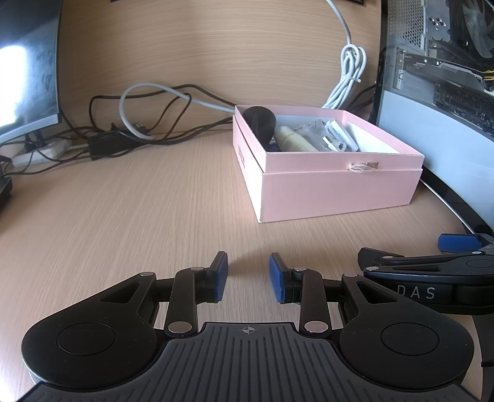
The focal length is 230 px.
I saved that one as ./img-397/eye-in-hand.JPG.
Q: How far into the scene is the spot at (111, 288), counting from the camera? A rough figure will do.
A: Around 74 mm
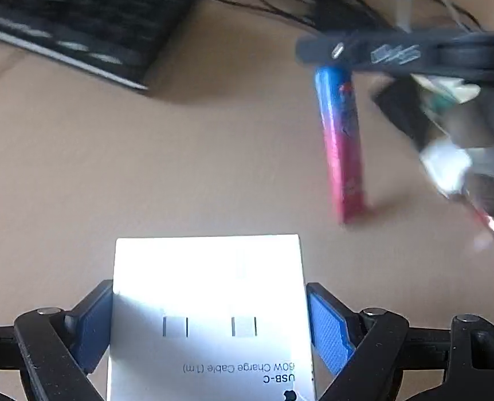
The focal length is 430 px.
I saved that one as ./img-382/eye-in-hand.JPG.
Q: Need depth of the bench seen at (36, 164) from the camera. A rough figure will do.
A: Around 238 mm
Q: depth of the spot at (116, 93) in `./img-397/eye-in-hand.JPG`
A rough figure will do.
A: Around 364 mm
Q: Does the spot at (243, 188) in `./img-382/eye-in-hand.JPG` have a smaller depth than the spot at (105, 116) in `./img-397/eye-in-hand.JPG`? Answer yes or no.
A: Yes
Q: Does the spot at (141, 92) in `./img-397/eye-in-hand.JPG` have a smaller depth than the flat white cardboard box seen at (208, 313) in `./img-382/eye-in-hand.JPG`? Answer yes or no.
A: No
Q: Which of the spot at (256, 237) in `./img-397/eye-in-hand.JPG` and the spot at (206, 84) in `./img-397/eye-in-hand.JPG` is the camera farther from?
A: The spot at (206, 84) in `./img-397/eye-in-hand.JPG`
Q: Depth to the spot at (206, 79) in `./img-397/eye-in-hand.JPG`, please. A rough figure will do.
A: Around 377 mm
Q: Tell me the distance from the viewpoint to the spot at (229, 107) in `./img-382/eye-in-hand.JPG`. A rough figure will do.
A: Around 332 mm
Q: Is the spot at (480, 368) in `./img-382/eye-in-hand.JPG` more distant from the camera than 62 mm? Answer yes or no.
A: Yes
